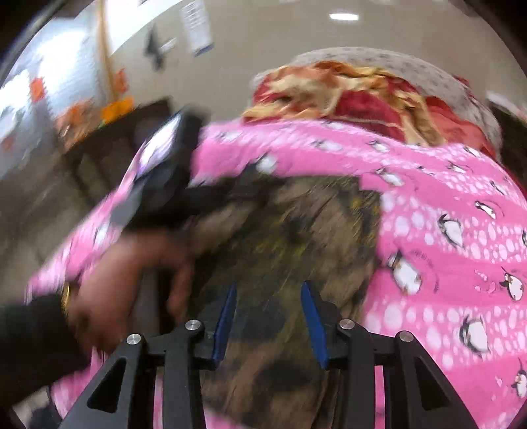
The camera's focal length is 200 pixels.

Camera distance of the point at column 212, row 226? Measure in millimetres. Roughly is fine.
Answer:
Roughly 198 millimeters
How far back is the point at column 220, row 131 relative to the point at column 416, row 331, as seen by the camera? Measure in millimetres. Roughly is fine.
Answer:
Roughly 262 millimeters
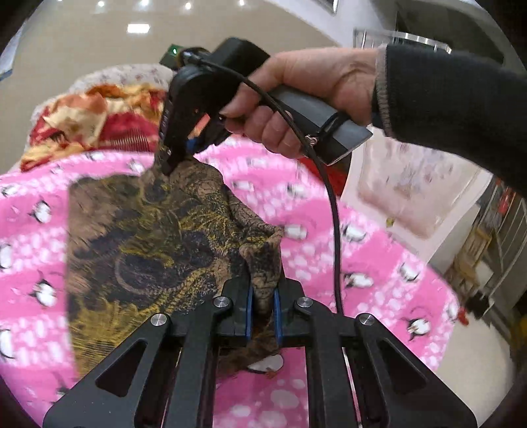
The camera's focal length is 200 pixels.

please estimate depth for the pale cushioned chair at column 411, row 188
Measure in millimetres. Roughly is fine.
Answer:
Roughly 457 millimeters
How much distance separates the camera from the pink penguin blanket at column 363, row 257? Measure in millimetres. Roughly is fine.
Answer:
Roughly 307 millimeters
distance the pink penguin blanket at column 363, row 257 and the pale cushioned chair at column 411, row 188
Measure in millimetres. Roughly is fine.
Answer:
Roughly 333 millimeters
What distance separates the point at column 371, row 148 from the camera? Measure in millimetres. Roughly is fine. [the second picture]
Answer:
Roughly 526 millimeters
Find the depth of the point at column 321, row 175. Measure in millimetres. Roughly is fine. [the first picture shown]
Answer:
Roughly 238 millimeters
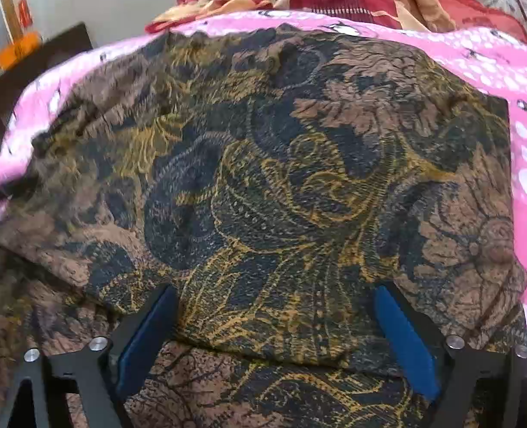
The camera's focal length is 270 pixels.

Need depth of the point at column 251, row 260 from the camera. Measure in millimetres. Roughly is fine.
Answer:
Roughly 121 millimeters
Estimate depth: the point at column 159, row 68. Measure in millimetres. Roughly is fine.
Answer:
Roughly 222 millimeters
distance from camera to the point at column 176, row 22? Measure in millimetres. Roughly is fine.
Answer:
Roughly 382 millimeters
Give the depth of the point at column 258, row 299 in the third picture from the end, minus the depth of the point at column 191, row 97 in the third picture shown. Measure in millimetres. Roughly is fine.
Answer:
-39 millimeters
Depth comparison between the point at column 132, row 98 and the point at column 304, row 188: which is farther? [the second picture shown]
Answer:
The point at column 132, row 98
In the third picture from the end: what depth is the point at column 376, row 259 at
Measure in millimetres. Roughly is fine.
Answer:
Roughly 184 millimeters
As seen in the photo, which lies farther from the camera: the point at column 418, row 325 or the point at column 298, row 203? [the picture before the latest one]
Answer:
The point at column 298, row 203
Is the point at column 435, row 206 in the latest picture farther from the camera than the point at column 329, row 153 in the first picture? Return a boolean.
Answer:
False
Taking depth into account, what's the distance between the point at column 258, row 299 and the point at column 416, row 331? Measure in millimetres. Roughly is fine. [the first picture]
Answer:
Roughly 145 millimeters
